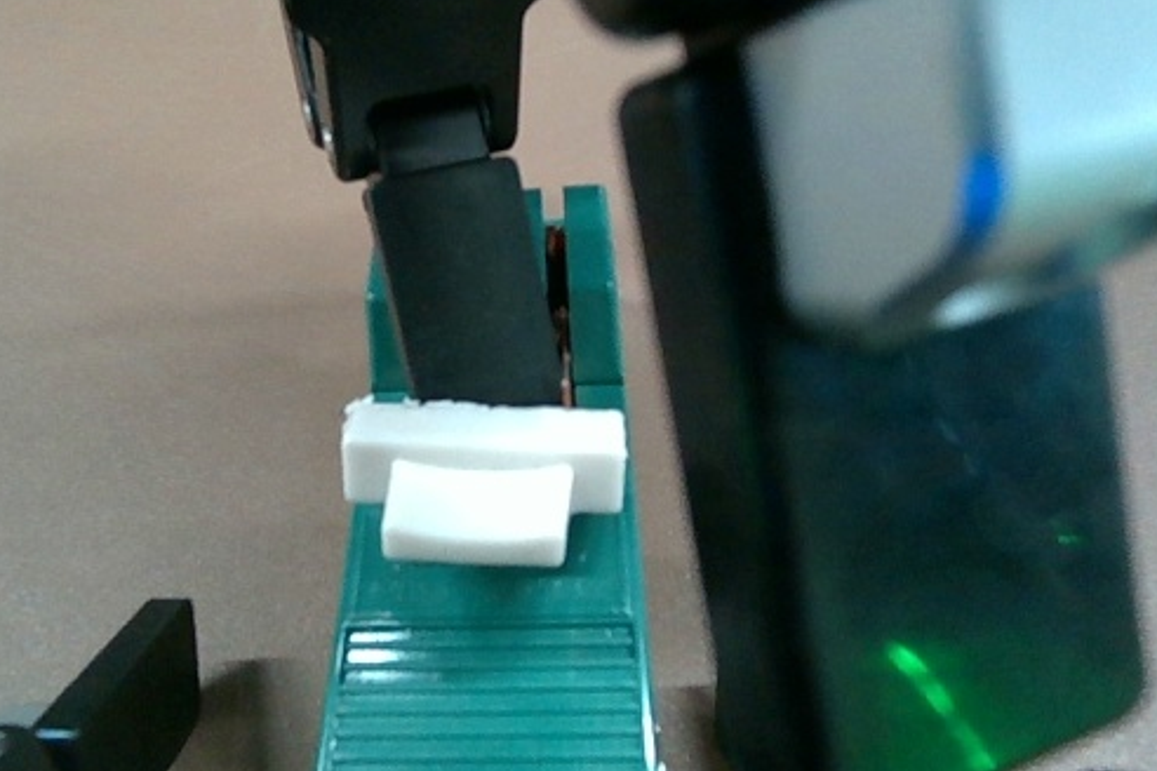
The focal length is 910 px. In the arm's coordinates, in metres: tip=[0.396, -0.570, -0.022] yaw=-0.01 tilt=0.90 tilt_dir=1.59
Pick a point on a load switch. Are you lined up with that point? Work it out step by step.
Load switch: at (492, 711)
Spot straight below the gripper: (462, 655)
Offset right in the image ≈ 0.008 m
Offset up in the image ≈ -0.027 m
Image right, in the arm's axes = (cos(yaw), sin(yaw)) = (cos(-0.01), sin(-0.01)) = (1.000, -0.010)
Image up, in the arm's axes = (-sin(yaw), cos(yaw)) = (0.010, 1.000)
Move = offset right · image right + offset up · image up = 0.008 · (1.000, -0.010) + (-0.027) · (0.010, 1.000) = (0.008, -0.027) m
New position = tip + move = (0.396, -0.570) + (0.008, -0.027) = (0.404, -0.597) m
Distance to move = √(0.008² + (-0.027)²) = 0.028 m
Lined up (within 0.02 m)? 0.028 ≥ 0.02, so no
